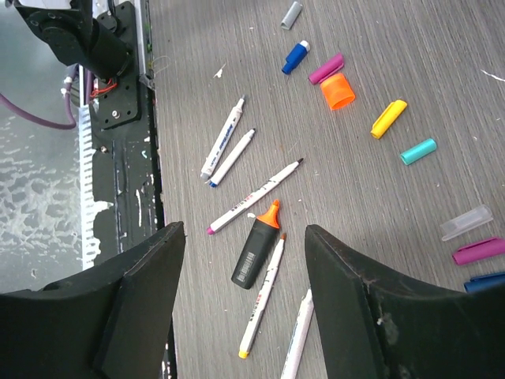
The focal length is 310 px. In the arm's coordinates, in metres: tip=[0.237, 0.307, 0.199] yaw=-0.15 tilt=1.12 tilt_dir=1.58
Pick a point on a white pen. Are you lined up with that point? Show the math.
White pen: at (211, 162)
Spot straight below the gripper: (303, 247)
Error right in the image ≈ -0.104 m
Error up in the image ≈ 0.102 m
Image right, in the arm's axes = (cos(yaw), sin(yaw)) = (cos(-0.15), sin(-0.15)) = (0.989, -0.149)
Image up, in the arm's axes = (-sin(yaw), cos(yaw)) = (0.149, 0.989)
Move = error right * image right + error up * image up = -0.104 * (0.989, -0.149) + 0.102 * (0.149, 0.989) = (-0.088, 0.116) m
Target = tip + move = (0.237, 0.307) + (-0.088, 0.116) = (0.149, 0.423) m
Length of the move = sqrt((-0.088)^2 + 0.116^2) = 0.146 m
Lined up (within 0.02 m)? 0.146 >= 0.02, so no
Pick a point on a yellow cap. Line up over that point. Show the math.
Yellow cap: at (395, 108)
Spot straight below the gripper: (303, 247)
Error right in the image ≈ 0.099 m
Error up in the image ≈ 0.131 m
Image right, in the arm's axes = (cos(yaw), sin(yaw)) = (cos(-0.15), sin(-0.15)) = (0.989, -0.149)
Image up, in the arm's axes = (-sin(yaw), cos(yaw)) = (0.149, 0.989)
Move = error right * image right + error up * image up = 0.099 * (0.989, -0.149) + 0.131 * (0.149, 0.989) = (0.117, 0.115) m
Target = tip + move = (0.237, 0.307) + (0.117, 0.115) = (0.354, 0.422) m
Length of the move = sqrt(0.117^2 + 0.115^2) = 0.164 m
Lined up before the move (within 0.02 m)? 0.164 >= 0.02, so no
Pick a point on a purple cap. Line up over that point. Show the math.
Purple cap: at (334, 65)
Spot straight below the gripper: (303, 247)
Error right in the image ≈ 0.044 m
Error up in the image ≈ 0.193 m
Image right, in the arm's axes = (cos(yaw), sin(yaw)) = (cos(-0.15), sin(-0.15)) = (0.989, -0.149)
Image up, in the arm's axes = (-sin(yaw), cos(yaw)) = (0.149, 0.989)
Move = error right * image right + error up * image up = 0.044 * (0.989, -0.149) + 0.193 * (0.149, 0.989) = (0.072, 0.184) m
Target = tip + move = (0.237, 0.307) + (0.072, 0.184) = (0.309, 0.491) m
Length of the move = sqrt(0.072^2 + 0.184^2) = 0.198 m
Lined up before the move (within 0.02 m)? 0.198 >= 0.02, so no
